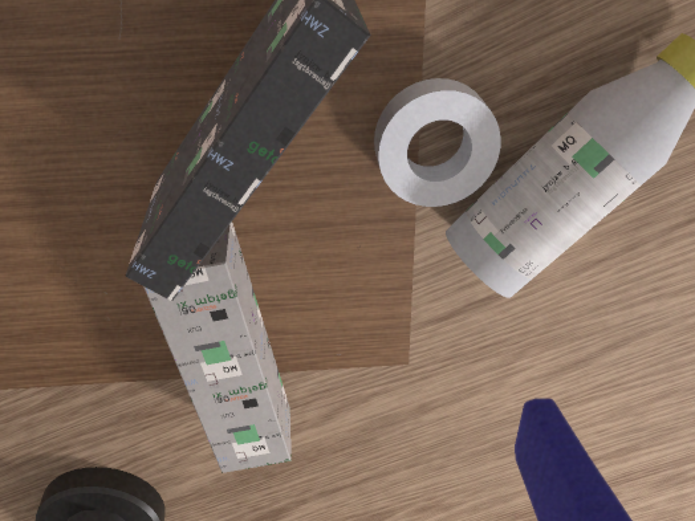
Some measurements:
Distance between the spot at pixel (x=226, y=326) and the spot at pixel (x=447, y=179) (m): 0.136
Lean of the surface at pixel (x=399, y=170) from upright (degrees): 90
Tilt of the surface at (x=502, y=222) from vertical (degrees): 40
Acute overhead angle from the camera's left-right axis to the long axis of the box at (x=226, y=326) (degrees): 80
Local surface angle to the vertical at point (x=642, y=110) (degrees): 48
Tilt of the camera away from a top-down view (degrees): 31
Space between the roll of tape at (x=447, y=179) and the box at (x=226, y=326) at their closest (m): 0.084
